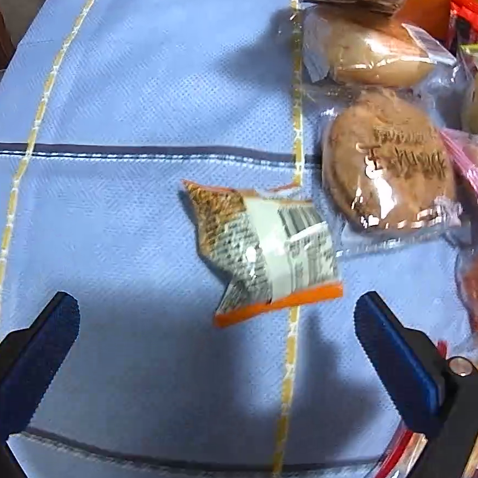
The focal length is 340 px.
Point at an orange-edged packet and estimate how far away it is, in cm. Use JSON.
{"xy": [273, 245], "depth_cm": 13.1}
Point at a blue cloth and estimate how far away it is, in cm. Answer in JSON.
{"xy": [148, 443], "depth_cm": 13.0}
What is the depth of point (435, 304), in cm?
14.7
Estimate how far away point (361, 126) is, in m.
0.151
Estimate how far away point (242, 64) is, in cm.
19.4
